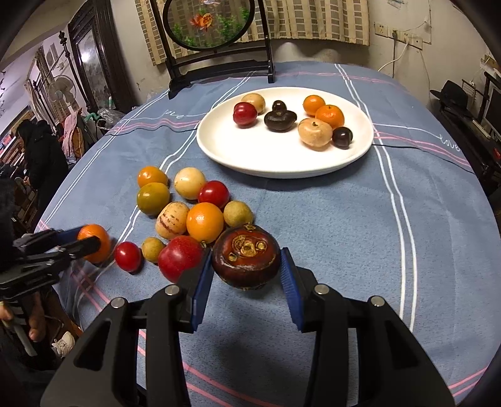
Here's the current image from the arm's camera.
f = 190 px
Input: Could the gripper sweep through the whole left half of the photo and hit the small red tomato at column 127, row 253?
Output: Yes
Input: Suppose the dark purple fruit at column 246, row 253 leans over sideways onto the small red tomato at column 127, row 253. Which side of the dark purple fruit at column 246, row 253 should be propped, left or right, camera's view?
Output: Left
